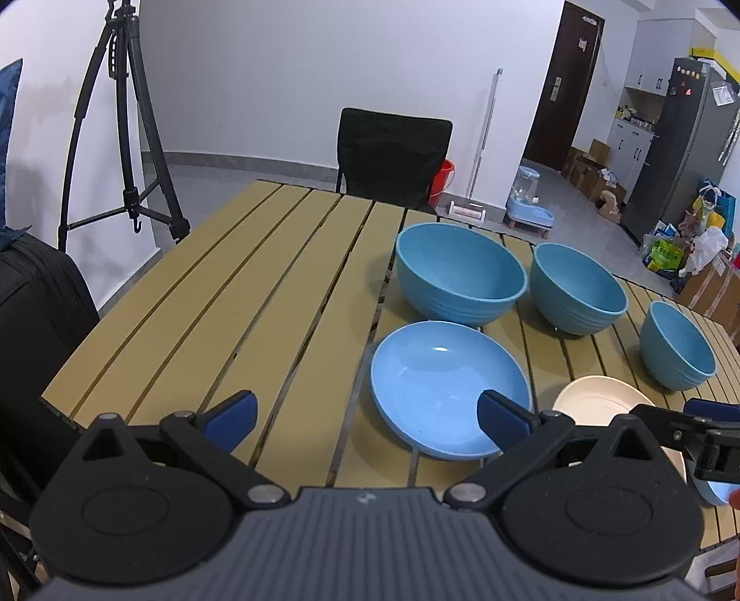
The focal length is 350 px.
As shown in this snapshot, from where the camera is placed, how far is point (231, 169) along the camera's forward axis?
197.9cm

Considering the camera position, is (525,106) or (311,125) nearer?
(525,106)

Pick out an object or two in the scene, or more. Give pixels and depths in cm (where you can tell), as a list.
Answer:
- slatted wooden table (231, 314): 34.6 cm
- black bag (32, 314)
- tripod (125, 138): 49.6 cm
- blue plate (439, 383): 31.4 cm
- black chair (393, 157): 97.4 cm

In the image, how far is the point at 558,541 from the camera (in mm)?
41

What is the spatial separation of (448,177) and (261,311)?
1.61 m

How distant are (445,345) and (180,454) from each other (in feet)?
0.94

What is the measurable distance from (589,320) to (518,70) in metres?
1.60

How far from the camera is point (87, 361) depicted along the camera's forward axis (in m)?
0.26

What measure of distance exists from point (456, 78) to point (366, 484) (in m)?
1.78

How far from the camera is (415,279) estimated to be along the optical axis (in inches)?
12.76

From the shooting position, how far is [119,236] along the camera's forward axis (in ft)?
2.77

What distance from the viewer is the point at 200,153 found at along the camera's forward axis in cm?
191.1

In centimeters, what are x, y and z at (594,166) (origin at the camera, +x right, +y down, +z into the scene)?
(257.7, -164.4, 308.5)

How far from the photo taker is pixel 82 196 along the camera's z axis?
63.4 centimetres

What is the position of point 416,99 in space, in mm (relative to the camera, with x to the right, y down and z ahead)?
(245, -1068, 1511)

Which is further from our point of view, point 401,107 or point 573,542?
point 401,107

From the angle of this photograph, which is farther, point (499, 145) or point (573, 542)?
point (499, 145)

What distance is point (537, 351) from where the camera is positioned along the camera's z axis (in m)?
0.38
